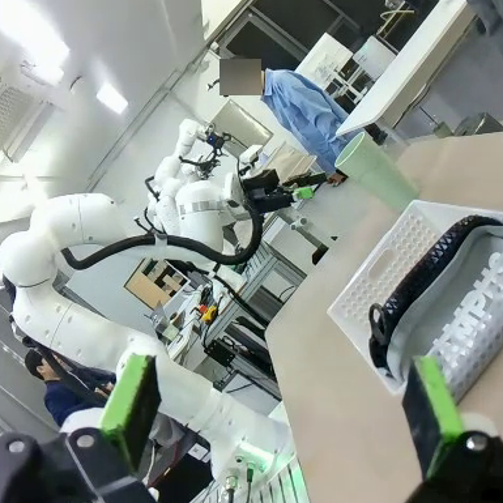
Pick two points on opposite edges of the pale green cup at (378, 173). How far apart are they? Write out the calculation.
True size ~ 7.2 cm
Opposite edges: (365, 187), (392, 161)
Size in pixels = sqrt((392 - 365)**2 + (187 - 161)**2) = 37 px
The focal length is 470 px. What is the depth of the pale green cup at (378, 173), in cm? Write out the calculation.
Depth = focal length * true size / size in pixels = 470 * 7.2 / 37 = 91.5 cm
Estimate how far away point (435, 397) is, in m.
0.111
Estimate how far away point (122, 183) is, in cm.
534.6
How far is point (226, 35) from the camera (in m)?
5.423
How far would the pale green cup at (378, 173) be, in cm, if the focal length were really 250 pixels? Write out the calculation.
Depth = focal length * true size / size in pixels = 250 * 7.2 / 37 = 48.6 cm
